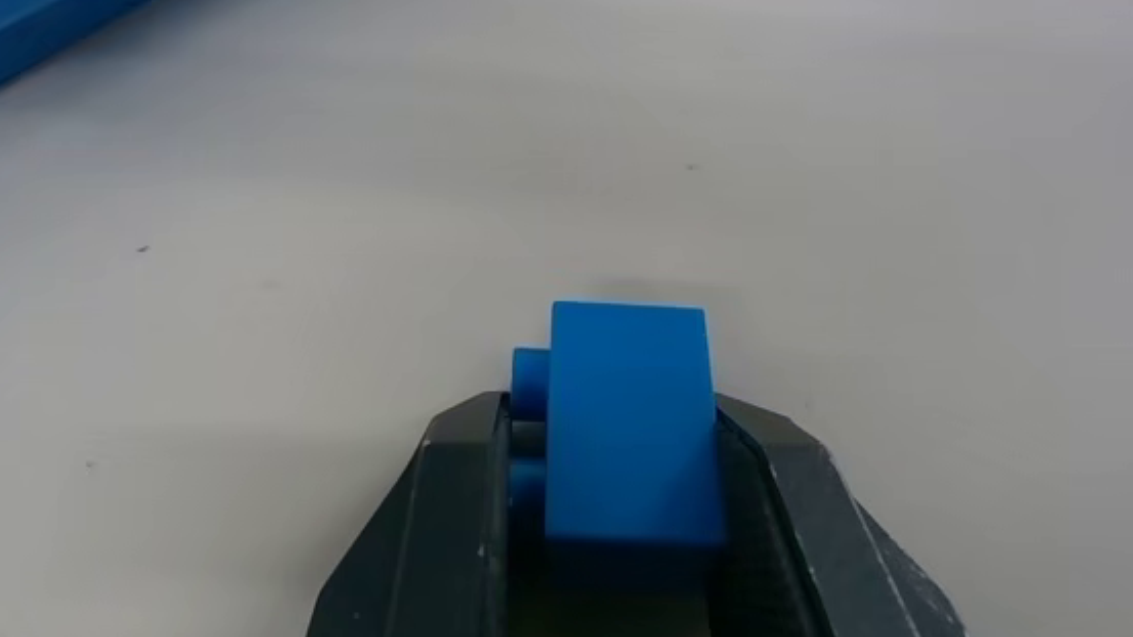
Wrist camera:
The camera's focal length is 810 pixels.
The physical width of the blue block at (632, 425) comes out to 0.7 in.
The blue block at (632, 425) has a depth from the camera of 3.3 in.
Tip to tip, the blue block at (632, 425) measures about 1.2 in.
